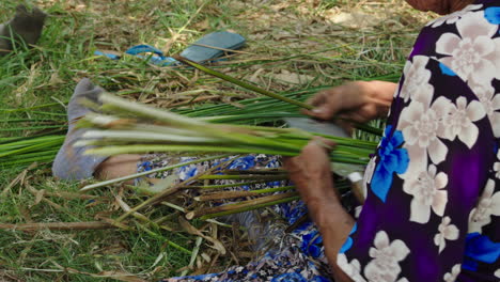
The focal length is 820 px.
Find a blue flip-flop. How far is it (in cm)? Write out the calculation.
Position in the image: (191, 52)
Edges: (94, 53), (245, 42)
Size in the image = sqrt((245 - 94)^2 + (53 - 42)^2) = 151 px
Real size ≈ 36.0 cm
Distance from the camera = focal length * real size / size in the image = 820 * 36.0 / 151 = 195.5 cm
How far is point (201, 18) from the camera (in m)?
2.163
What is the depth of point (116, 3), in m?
2.246
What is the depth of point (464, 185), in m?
0.916
